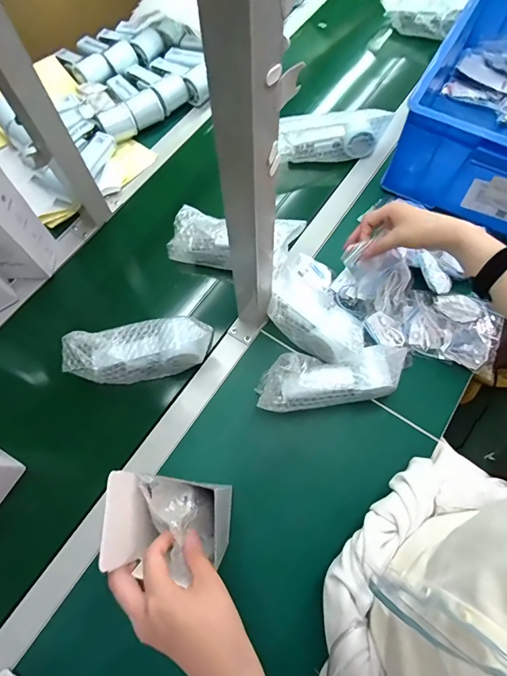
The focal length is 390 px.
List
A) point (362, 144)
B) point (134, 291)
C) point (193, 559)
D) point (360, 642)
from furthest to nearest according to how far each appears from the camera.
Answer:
point (134, 291)
point (362, 144)
point (360, 642)
point (193, 559)

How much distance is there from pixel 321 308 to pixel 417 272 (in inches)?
6.68

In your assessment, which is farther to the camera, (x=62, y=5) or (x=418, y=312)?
(x=62, y=5)

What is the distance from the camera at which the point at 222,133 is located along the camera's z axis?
29.6 cm

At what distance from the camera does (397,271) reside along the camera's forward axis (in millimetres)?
588

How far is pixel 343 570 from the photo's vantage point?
39.4cm

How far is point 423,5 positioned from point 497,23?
181 millimetres

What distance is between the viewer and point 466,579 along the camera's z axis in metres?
0.240

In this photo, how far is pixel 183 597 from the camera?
11.26 inches

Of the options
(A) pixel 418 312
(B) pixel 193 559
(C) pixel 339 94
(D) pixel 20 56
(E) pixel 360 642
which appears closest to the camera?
(B) pixel 193 559

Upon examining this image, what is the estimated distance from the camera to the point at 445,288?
0.588m

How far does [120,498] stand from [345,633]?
0.254 meters

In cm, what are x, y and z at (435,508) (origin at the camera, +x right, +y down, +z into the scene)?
(19.2, 18.0, 41.0)

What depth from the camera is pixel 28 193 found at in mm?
770

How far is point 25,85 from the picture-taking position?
0.457 meters

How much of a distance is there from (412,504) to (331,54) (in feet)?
4.475

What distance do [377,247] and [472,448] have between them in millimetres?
1220

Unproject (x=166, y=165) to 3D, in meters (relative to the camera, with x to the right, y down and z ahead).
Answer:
(-0.165, -0.327, 0.736)

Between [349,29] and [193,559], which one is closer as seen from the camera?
[193,559]

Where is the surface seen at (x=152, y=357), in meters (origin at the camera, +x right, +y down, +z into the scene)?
(-0.141, 0.027, 0.540)

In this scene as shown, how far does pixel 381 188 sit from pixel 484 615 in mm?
650

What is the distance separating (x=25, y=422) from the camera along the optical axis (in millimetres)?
698

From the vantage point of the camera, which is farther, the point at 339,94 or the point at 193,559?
the point at 339,94
